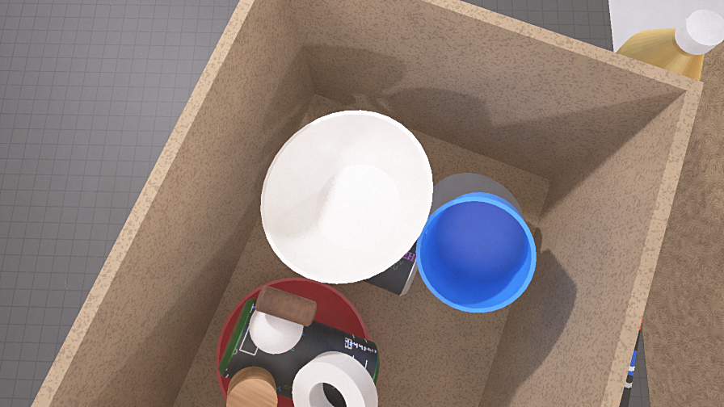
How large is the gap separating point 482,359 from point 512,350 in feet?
0.172

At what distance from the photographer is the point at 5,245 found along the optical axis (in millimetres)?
496

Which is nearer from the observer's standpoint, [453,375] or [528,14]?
[453,375]

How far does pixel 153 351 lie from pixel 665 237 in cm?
86.6

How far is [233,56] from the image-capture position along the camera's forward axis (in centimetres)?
30.7

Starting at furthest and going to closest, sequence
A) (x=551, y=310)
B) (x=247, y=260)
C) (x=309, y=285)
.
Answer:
(x=247, y=260)
(x=309, y=285)
(x=551, y=310)

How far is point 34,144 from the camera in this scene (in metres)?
0.521

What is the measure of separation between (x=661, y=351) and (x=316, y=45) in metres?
0.840

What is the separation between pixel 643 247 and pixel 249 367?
0.926ft

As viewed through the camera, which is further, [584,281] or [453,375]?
[453,375]

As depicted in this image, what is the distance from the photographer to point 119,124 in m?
0.524

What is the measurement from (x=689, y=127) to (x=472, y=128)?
19.8 cm

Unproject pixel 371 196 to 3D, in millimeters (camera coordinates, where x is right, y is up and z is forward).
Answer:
(7, 5, 352)

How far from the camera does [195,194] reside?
33.0 cm

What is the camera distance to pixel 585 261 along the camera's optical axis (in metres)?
0.338

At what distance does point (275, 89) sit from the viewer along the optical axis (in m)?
0.404

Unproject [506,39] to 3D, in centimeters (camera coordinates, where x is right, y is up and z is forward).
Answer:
(9.7, 11.1, 30.9)

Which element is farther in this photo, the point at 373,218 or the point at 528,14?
the point at 528,14

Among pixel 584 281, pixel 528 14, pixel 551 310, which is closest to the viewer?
pixel 584 281

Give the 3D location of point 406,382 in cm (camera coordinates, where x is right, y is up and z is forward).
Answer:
(4.4, -17.9, 45.8)

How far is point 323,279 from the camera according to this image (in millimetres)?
307

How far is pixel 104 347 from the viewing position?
28.7cm

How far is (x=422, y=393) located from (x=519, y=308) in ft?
0.422
